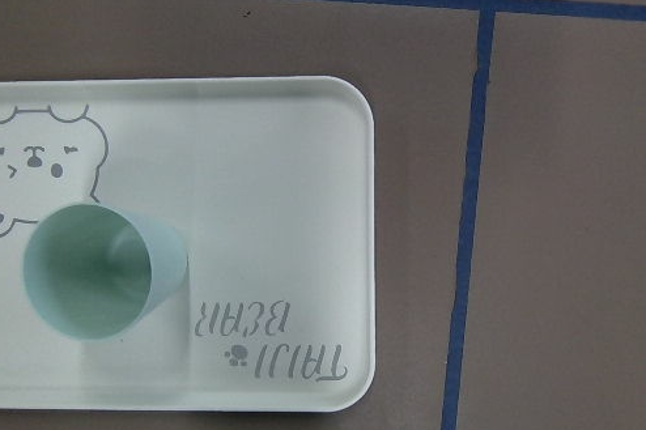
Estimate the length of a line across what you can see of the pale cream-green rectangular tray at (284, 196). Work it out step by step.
Real size: about 22.3 cm
Edges: (160, 80), (160, 409)
Size in pixels = 409 - 80 = 329 px
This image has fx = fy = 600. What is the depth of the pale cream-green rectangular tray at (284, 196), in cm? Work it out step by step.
Depth = focal length * real size / size in pixels = 600 * 22.3 / 329 = 40.7 cm
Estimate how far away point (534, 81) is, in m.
0.396
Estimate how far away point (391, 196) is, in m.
0.404
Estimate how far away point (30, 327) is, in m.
0.420
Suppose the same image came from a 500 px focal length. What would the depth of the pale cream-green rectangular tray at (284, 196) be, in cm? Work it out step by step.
Depth = focal length * real size / size in pixels = 500 * 22.3 / 329 = 33.9 cm
